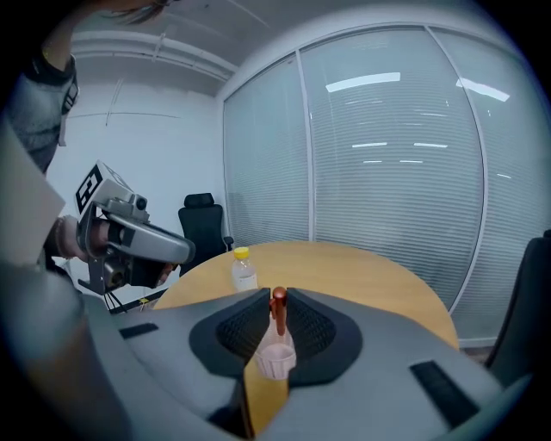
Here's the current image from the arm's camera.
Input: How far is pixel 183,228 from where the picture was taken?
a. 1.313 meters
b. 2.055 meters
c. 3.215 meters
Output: a.
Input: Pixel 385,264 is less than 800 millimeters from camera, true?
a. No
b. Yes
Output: b.
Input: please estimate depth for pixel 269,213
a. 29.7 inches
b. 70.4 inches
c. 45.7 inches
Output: c.
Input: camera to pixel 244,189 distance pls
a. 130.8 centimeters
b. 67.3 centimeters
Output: a.
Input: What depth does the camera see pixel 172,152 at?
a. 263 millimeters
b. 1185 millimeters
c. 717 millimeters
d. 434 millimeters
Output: b.
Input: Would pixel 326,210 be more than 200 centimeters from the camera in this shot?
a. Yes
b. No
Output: b.
